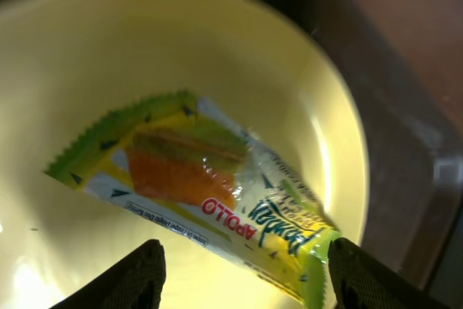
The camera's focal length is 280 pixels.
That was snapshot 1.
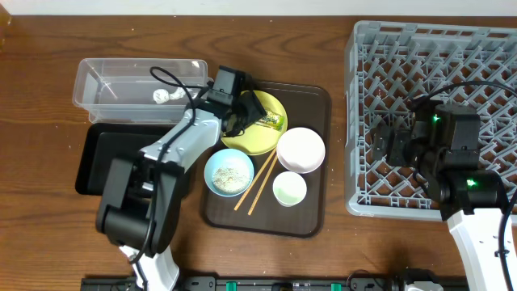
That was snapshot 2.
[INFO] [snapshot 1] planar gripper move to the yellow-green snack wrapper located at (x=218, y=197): 1 cm left; 0 cm up
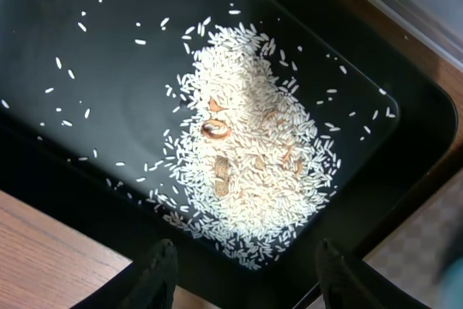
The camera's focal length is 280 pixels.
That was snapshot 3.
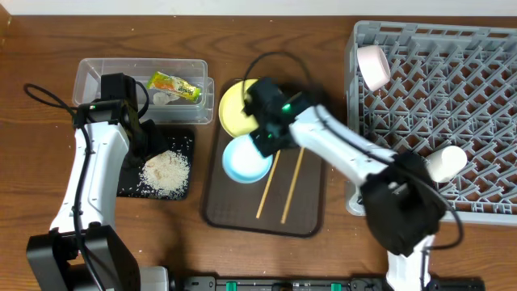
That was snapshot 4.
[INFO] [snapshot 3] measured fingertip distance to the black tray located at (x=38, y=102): 17 cm
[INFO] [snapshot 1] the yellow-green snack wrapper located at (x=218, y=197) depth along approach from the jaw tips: 3 cm
